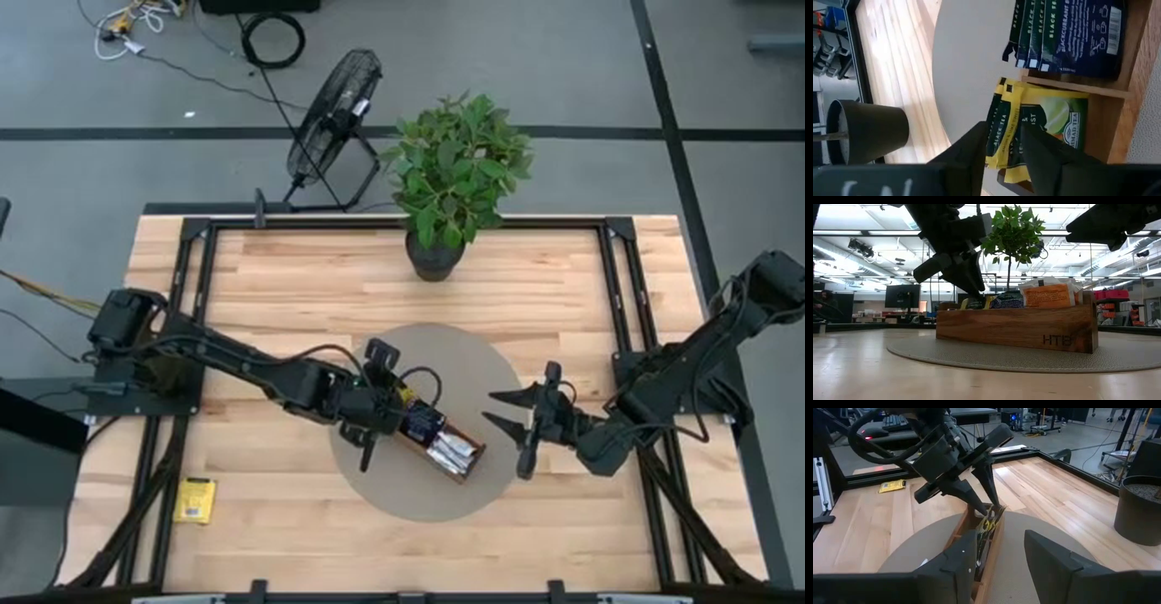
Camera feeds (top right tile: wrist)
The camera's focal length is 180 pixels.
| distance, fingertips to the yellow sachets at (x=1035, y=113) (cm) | 3 |
